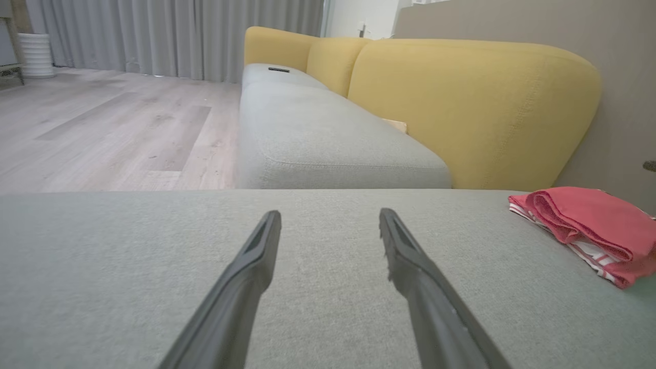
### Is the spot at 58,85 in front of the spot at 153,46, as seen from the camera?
Yes

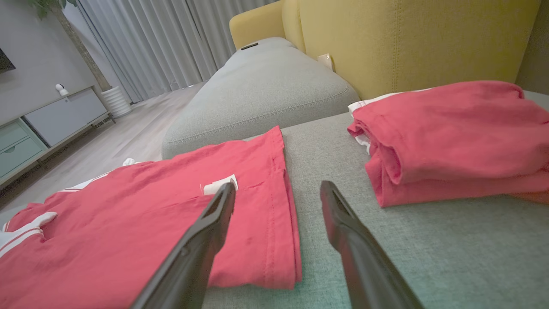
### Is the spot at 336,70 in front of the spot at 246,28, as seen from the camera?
Yes

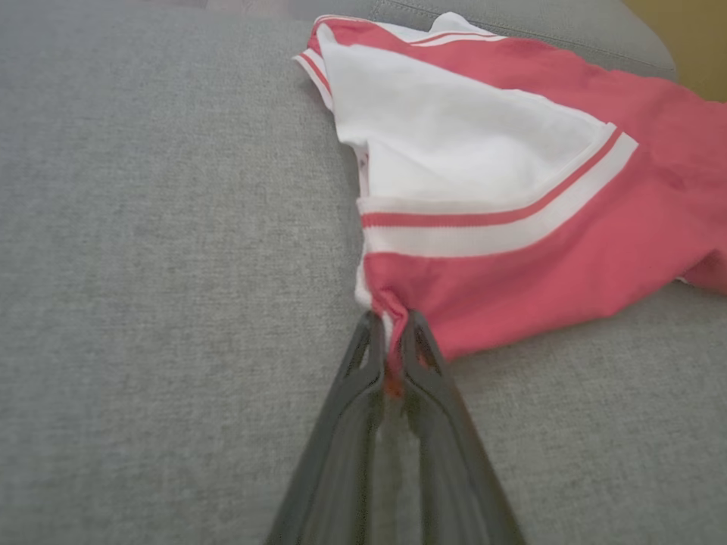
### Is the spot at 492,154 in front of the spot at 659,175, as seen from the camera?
Yes

